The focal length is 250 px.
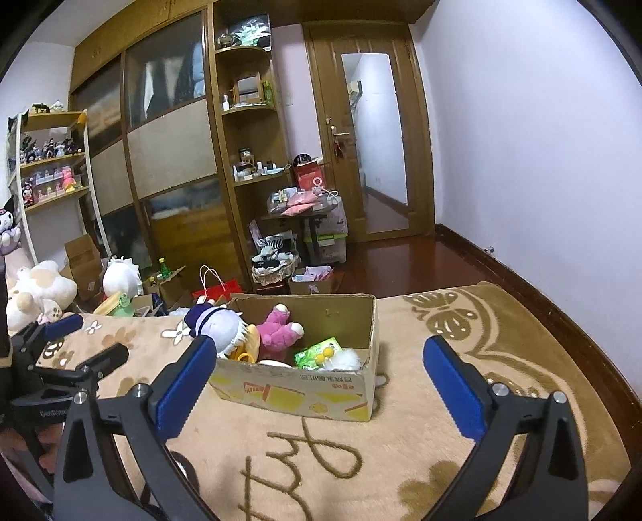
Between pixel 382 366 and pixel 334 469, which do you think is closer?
pixel 334 469

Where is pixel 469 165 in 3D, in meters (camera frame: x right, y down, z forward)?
(1.036, -0.701, 1.394)

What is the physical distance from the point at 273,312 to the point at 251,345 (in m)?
0.068

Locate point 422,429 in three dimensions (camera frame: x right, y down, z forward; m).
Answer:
(0.128, 0.204, 0.241)

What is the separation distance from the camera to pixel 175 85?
3.396ft

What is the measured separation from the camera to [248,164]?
4.657 feet

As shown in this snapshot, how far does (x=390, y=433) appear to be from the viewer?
249 millimetres

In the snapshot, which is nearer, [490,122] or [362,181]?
[490,122]

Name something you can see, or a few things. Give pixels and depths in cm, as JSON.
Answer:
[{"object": "soft toys", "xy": [277, 330], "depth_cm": 36.5}, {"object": "cardboard box", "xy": [304, 394], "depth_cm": 26.7}]

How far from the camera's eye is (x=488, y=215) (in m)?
1.311

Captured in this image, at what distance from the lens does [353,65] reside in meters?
1.527

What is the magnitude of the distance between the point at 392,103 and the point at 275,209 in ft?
4.434

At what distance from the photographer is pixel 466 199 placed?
1.547 meters

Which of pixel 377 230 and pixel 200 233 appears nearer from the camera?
pixel 200 233

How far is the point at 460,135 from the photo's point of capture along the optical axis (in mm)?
1382

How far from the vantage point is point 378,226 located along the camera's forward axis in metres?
2.152

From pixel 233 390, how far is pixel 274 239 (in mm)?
1289

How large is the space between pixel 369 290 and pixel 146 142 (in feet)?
5.626
